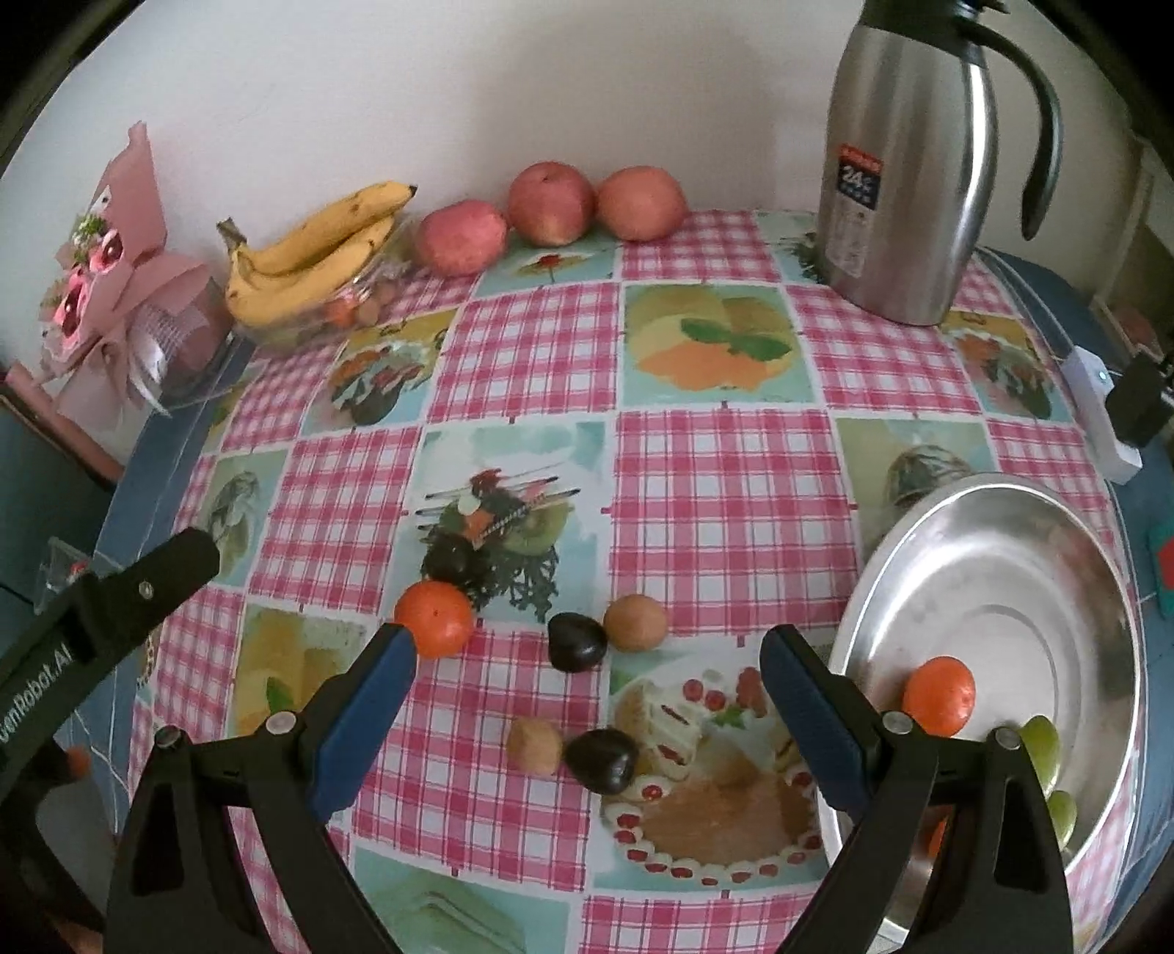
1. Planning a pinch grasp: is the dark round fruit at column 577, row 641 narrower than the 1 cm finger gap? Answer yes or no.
No.
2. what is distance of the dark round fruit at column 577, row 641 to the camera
17.8 cm.
